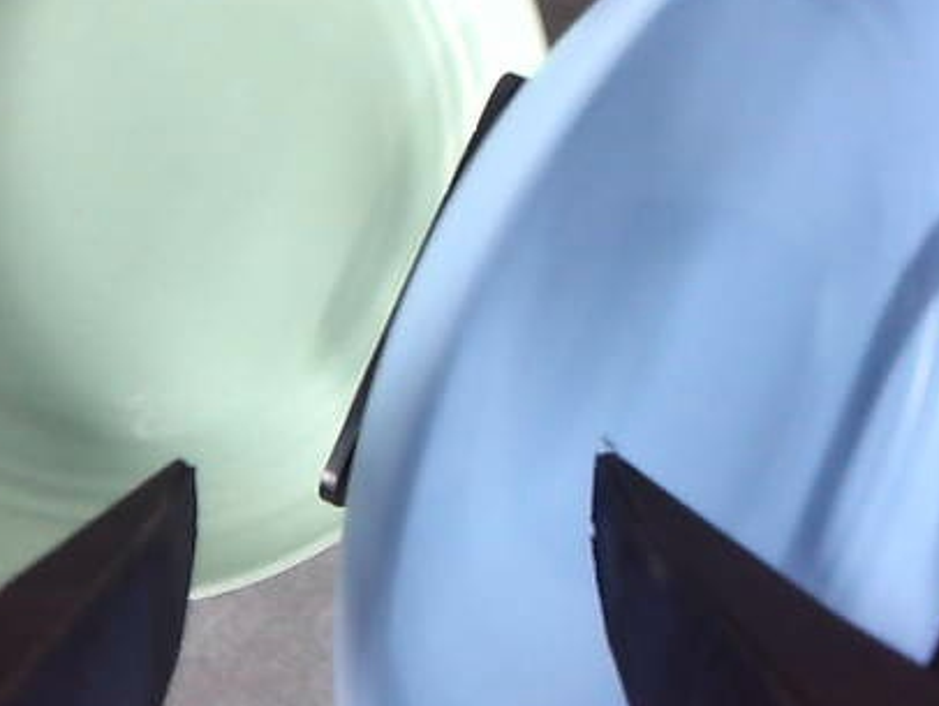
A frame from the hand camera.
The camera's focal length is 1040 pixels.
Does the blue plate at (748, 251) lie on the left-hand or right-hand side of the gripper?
right
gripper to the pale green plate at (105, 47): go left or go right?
left
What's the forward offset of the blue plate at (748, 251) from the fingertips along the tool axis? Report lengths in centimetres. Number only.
7.8
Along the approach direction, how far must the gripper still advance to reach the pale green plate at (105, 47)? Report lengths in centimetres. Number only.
13.9
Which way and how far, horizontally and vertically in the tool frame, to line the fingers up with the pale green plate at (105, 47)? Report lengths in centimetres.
6.7 left and 2.6 up
